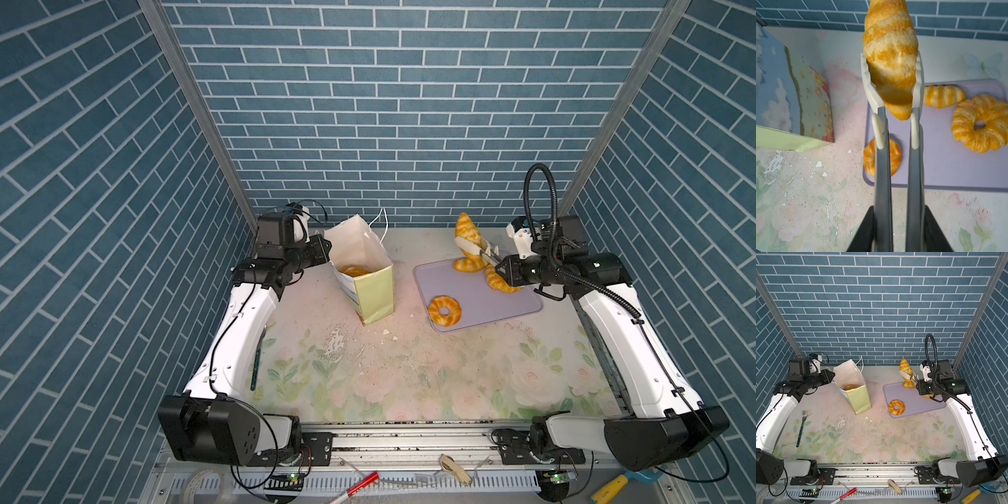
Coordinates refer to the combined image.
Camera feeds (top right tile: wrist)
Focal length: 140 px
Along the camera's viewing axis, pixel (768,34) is 0.324 m out.
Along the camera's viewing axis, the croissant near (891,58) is 0.139 m out.
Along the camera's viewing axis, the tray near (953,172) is 0.334 m out.
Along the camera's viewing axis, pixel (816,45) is 0.585 m out.
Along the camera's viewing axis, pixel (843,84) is 0.500 m out.
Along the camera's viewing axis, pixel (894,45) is 0.139 m out.
